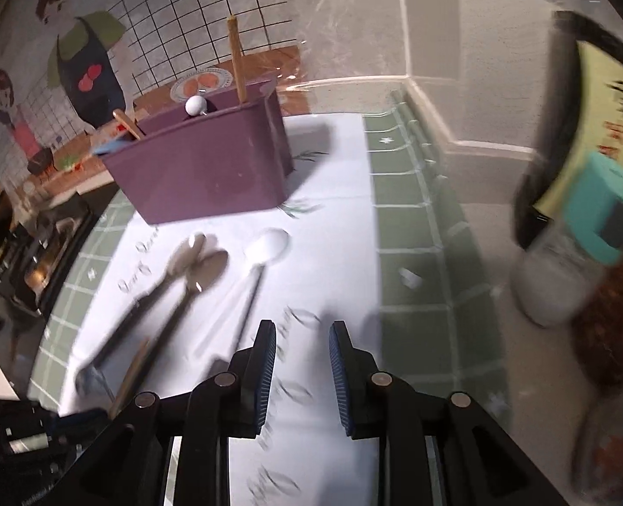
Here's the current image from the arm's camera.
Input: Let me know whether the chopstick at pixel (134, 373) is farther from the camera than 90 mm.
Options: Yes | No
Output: Yes
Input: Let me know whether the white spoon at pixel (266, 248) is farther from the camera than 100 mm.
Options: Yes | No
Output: Yes
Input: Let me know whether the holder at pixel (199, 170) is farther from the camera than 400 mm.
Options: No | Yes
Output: No
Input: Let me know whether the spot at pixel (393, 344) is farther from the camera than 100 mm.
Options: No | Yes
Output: Yes
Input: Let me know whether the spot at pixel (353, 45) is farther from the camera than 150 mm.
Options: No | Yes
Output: Yes
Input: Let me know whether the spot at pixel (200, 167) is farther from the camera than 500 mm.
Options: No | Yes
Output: No
